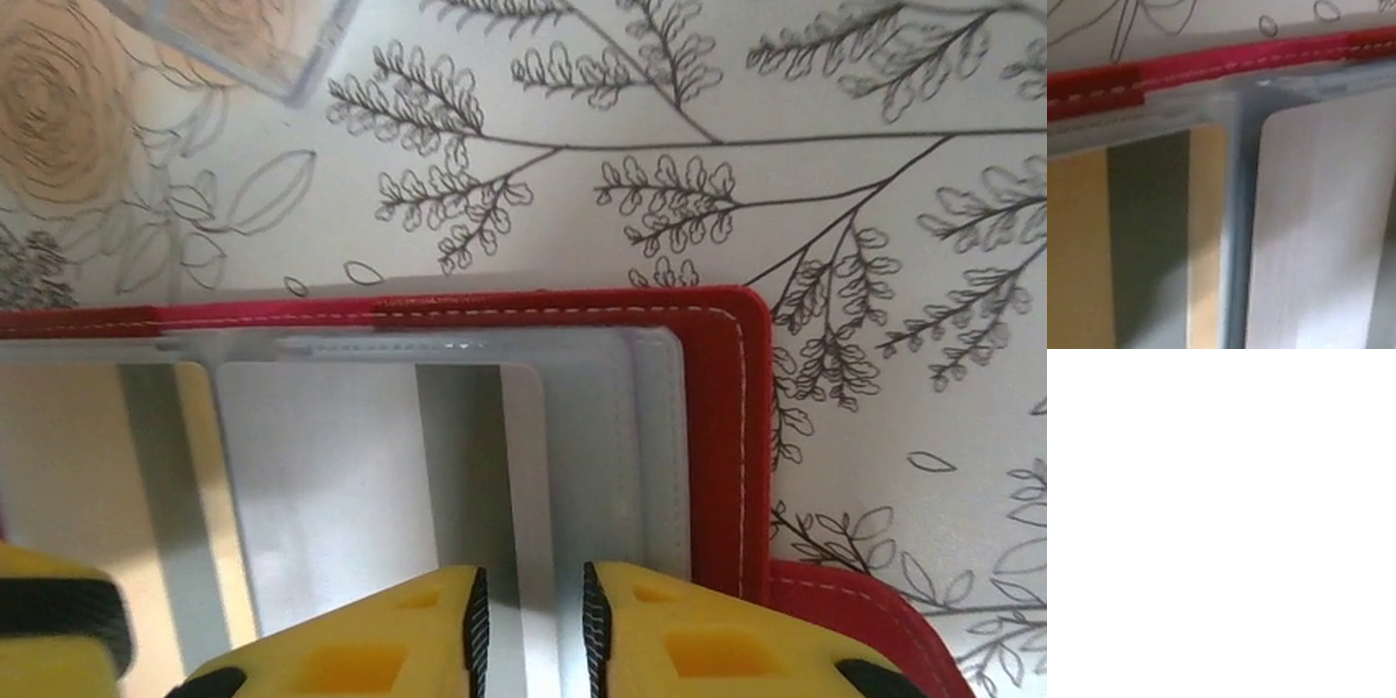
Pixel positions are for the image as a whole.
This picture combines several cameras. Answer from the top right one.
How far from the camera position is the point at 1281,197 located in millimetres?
107

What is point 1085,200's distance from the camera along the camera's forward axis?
0.281 ft

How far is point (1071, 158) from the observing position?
82 mm

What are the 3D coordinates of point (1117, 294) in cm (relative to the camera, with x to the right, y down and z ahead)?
(-1.5, 1.7, 9.5)

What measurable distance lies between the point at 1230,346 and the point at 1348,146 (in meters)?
0.041

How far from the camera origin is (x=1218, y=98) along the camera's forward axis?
94mm

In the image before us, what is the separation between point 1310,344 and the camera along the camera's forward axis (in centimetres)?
12.9

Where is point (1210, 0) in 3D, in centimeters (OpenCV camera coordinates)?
(-0.2, -2.6, 9.5)

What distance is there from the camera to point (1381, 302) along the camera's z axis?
13.9 centimetres

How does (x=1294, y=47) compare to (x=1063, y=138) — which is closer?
(x=1063, y=138)

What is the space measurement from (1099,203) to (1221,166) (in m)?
0.019

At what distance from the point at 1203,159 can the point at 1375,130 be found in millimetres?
37

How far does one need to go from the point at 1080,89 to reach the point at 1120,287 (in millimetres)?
29

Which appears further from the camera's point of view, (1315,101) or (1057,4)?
(1315,101)

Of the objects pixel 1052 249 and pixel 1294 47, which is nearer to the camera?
pixel 1052 249

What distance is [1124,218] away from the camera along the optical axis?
0.090m

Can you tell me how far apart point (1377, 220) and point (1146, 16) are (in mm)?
63

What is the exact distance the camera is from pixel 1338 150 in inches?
4.36

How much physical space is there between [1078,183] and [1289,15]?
0.045m

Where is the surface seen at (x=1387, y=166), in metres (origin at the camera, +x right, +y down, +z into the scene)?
(0.032, -0.002, 0.121)

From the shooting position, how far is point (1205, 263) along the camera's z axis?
0.103 metres
